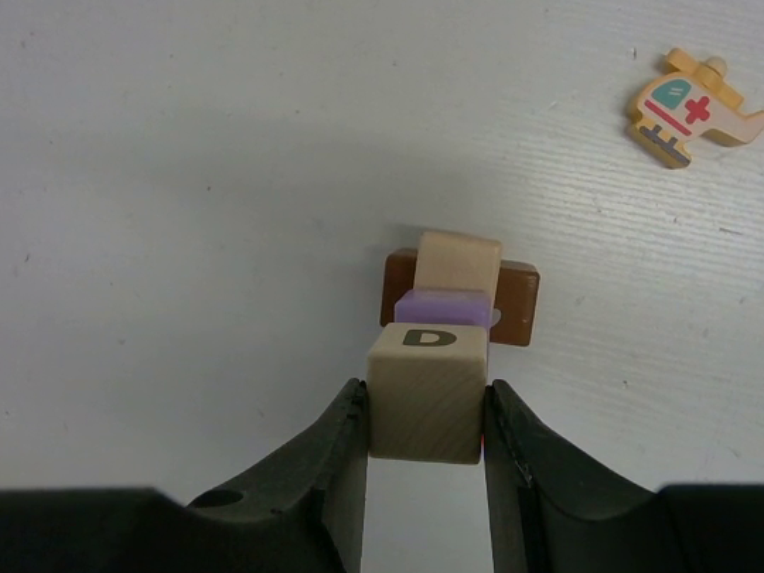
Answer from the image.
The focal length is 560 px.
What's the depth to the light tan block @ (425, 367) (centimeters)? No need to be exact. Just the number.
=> 14
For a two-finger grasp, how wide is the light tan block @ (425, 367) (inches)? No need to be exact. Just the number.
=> 1
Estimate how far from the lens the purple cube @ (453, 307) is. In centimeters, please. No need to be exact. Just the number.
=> 17
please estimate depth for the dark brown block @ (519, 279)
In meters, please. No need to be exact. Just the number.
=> 0.21
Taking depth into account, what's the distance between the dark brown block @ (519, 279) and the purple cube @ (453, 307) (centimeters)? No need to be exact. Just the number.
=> 5
